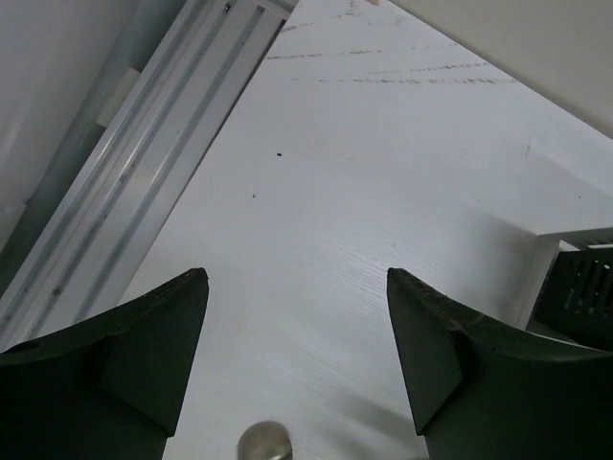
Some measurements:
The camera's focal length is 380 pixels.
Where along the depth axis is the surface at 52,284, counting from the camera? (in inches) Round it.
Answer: 14 inches.
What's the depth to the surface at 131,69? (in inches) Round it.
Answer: 17 inches.
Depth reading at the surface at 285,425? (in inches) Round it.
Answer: 14 inches.
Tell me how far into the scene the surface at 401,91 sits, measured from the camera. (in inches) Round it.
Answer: 16 inches.
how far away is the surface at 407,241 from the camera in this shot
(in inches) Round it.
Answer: 15 inches.
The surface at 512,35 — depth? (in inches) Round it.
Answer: 15 inches.
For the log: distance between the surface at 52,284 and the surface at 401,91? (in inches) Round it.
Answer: 16 inches.
